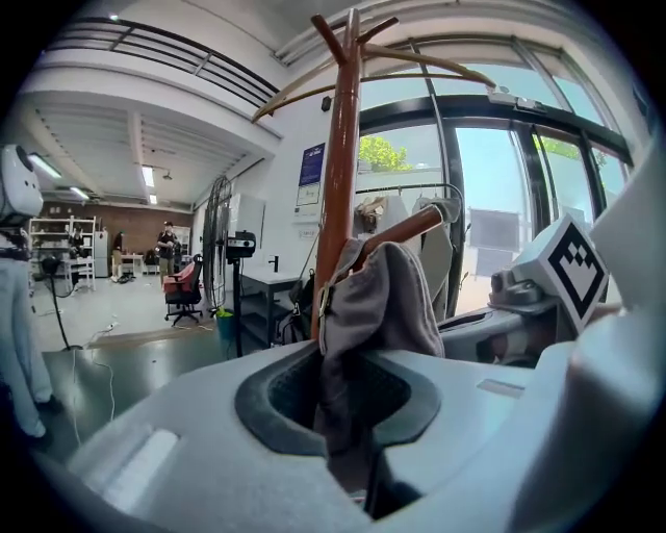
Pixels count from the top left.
(1) So which is further, pixel (465, 187) or pixel (310, 128)?
Solution: pixel (310, 128)
(2) Distance of pixel (389, 127) from the lens, in feet? Number only.
Solution: 4.0
(3) Between pixel (288, 305) and pixel (255, 192), which is nearer the lens?
Solution: pixel (288, 305)
(4) I'd like the distance from the camera to pixel (299, 157). Give it in feet. Number only.
Solution: 4.9
(5) Camera-to-pixel (406, 311) range, in feet? Number only.
Solution: 0.3
